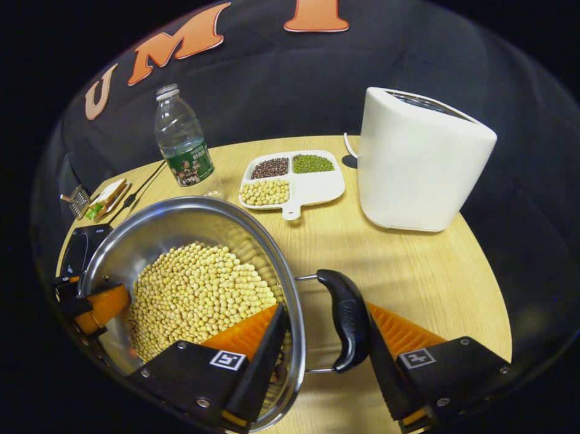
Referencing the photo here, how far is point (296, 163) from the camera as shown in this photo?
31.1cm

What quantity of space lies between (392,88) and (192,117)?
0.464m

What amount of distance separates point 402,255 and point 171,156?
29.3 centimetres

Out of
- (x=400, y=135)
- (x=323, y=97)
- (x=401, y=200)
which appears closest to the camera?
(x=400, y=135)

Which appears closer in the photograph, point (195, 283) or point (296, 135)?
point (195, 283)

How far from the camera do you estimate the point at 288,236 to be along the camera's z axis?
0.219m

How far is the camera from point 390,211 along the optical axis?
0.582 ft

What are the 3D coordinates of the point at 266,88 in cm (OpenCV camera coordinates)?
(-7.2, -35.8, 38.3)

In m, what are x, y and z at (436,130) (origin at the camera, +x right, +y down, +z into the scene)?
(0.106, -0.076, 0.103)

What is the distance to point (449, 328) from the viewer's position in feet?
0.351

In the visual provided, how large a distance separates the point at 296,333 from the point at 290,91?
1.694 ft

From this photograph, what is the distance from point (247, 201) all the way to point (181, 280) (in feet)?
0.457

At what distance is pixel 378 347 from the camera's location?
7.4 centimetres

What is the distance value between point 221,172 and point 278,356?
346 mm

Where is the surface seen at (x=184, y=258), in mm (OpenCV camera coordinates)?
(-124, 52, 200)

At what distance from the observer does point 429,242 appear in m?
0.181

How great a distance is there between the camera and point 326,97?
39.7cm

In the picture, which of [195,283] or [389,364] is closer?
[389,364]

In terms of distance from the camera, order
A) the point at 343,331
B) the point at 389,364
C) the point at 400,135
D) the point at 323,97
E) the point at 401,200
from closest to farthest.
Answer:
the point at 389,364 → the point at 343,331 → the point at 400,135 → the point at 401,200 → the point at 323,97

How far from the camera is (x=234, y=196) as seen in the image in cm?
29.2

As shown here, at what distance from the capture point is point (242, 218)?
15.3cm

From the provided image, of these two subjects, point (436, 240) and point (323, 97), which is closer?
point (436, 240)

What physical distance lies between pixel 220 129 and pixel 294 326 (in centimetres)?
55.2
